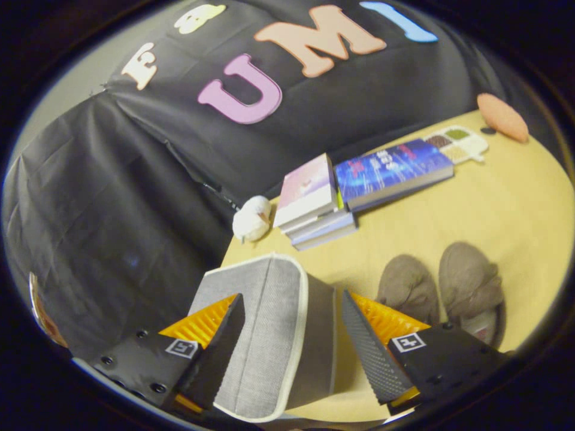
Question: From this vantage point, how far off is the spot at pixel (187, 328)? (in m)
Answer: 0.081 m

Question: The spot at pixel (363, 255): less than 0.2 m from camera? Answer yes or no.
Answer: no

